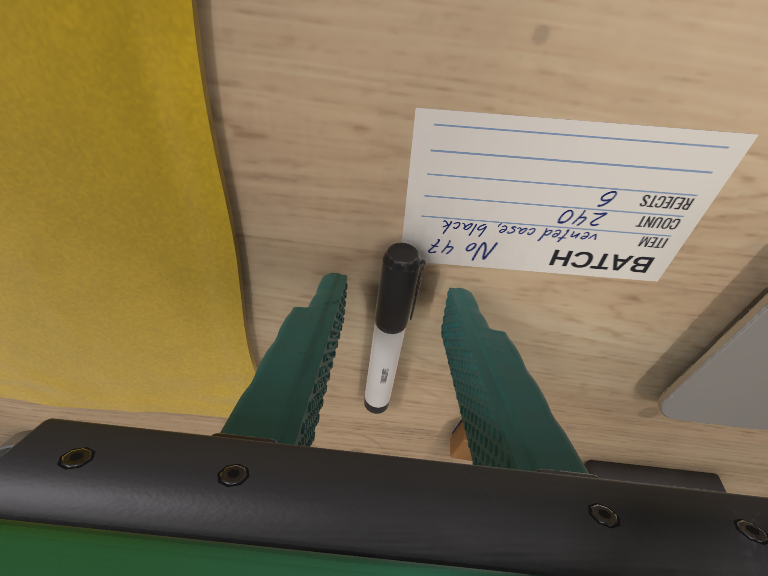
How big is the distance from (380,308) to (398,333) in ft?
0.066

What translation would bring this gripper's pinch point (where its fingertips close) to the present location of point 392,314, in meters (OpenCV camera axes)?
(-0.001, 0.005, 0.012)

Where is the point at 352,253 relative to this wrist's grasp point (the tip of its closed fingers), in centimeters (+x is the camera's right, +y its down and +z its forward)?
(-2.1, -2.5, 0.9)

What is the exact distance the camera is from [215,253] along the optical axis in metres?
0.216

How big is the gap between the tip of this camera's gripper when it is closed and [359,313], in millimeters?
45

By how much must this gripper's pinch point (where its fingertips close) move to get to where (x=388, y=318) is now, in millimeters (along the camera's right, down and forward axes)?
(-3, 8, 14)

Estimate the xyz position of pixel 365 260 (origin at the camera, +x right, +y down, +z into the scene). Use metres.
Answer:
(-0.009, -0.014, 0.219)

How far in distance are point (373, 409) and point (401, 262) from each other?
13.0 cm

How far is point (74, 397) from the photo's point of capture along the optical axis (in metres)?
0.327

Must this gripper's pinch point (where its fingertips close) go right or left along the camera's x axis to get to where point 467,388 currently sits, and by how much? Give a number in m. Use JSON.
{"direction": "right", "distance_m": 0.022}

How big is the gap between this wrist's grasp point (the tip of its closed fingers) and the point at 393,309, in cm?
0.9

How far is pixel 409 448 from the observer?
36.3 cm

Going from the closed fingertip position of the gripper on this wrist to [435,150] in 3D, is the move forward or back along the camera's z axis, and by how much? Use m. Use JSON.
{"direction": "back", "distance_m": 0.033}

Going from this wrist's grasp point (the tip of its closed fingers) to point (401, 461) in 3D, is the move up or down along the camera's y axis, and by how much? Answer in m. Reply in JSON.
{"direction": "down", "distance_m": 0.022}

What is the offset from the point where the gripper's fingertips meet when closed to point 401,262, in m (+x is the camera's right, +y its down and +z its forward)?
(0.003, -0.019, -0.011)

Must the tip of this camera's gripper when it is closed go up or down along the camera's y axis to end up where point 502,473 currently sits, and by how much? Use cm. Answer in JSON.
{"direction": "down", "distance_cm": 2.4}

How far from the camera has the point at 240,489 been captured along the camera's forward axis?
0.216 feet

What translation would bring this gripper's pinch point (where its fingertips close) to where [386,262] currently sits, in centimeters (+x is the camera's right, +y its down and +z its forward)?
(-0.4, -1.9, -0.7)

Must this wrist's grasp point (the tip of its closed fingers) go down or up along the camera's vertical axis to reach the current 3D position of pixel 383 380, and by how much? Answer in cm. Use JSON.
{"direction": "down", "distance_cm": 4.8}
